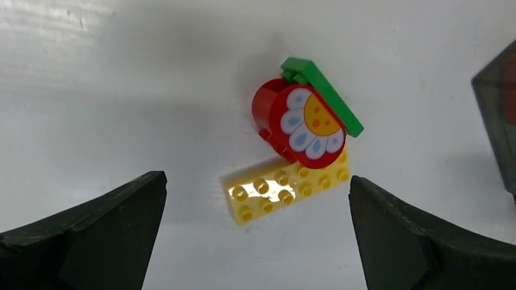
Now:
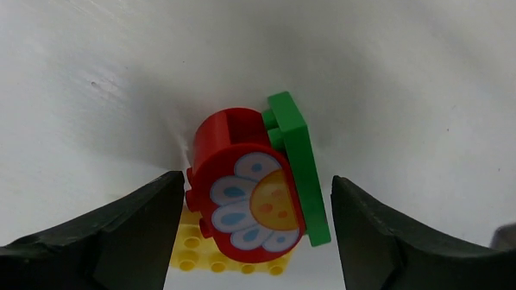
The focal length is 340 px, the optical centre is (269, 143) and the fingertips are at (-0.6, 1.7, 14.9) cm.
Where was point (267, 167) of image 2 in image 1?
[304, 95]
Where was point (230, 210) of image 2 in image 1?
[297, 133]
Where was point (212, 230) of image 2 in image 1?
[294, 153]
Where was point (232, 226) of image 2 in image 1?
[303, 144]
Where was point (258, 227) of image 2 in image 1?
[318, 138]
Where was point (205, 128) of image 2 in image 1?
[257, 100]
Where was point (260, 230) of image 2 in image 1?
[319, 139]
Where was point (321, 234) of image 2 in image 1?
[355, 126]
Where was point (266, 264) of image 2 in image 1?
[334, 167]
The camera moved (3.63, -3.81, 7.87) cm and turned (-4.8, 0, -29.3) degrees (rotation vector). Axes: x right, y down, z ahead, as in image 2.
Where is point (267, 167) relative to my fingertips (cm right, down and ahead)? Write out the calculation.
In image 1: (304, 95)
Lens distortion: small
Without the rotation = (304, 95) rotated by (4.8, 0, 29.3) degrees = (331, 91)
Disparity in y = 91 - 167 = -76 px
Pixels from centre = 91 - 143 = -52 px
Depth = (focal length * move down - pixels from centre * move ahead) / disparity = (340 * (-3.81) - (-52) * 7.87) / (-76) = (-1295.4 - (-409.24)) / (-76) = -886.16 / (-76) = 11.7 cm
Right of the camera = (x - centre x) * depth / focal length = (267 - 269) * 11.7 / 340 = -0.1 cm
Down from the camera = (y - centre y) * depth / focal length = (167 - 143) * 11.7 / 340 = 0.8 cm
Offset = (right, down, depth) - fingertips = (-0.1, 0.8, 11.7) - (-0.6, 1.7, 14.9) = (0.5, -0.9, -3.2) cm
Would closing now pinch that exact spot? no
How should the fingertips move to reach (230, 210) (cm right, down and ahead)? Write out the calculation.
In image 1: (297, 133)
Lens distortion: small
Without the rotation = (297, 133) rotated by (4.8, 0, 29.3) degrees = (306, 121)
Disparity in y = 121 - 210 = -89 px
Pixels from centre = 121 - 143 = -22 px
Depth = (focal length * move down - pixels from centre * move ahead) / disparity = (340 * (-3.81) - (-22) * 7.87) / (-89) = (-1295.4 - (-173.14)) / (-89) = -1122.26 / (-89) = 12.6 cm
Right of the camera = (x - centre x) * depth / focal length = (230 - 269) * 12.6 / 340 = -1.4 cm
Down from the camera = (y - centre y) * depth / focal length = (210 - 143) * 12.6 / 340 = 2.5 cm
Offset = (right, down, depth) - fingertips = (-1.4, 2.5, 12.6) - (-0.6, 1.7, 14.9) = (-0.8, 0.8, -2.3) cm
Would closing now pinch that exact spot? maybe
